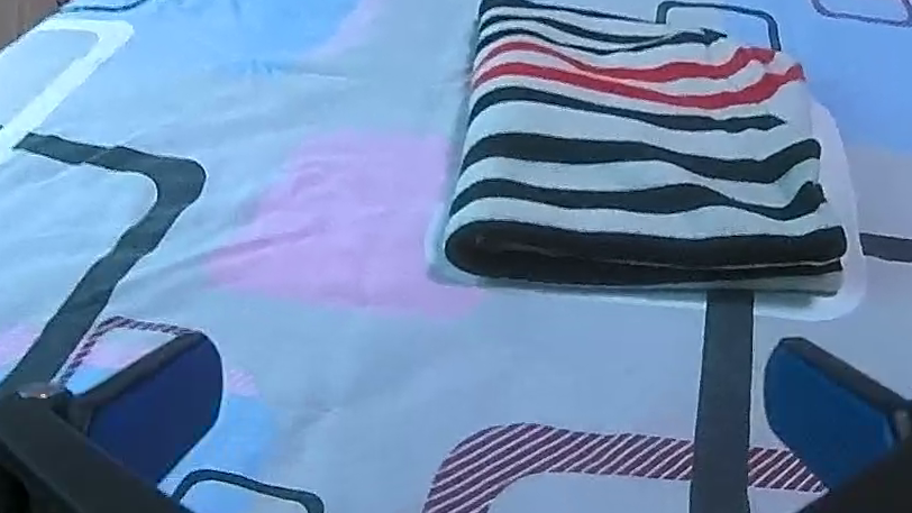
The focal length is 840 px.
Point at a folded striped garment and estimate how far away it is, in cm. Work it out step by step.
Position in the image: (647, 157)
Opposite edges: (461, 132), (834, 193)
Span in pixels = sqrt((834 - 461)**2 + (193 - 132)**2) = 378 px
Actual span ~ 20.9 cm
Depth = focal length * actual span / span in pixels = 840 * 20.9 / 378 = 46.4 cm
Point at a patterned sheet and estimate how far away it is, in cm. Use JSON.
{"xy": [11, 236], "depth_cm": 44.2}
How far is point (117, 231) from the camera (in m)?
0.454
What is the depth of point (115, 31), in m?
0.654
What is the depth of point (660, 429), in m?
0.355
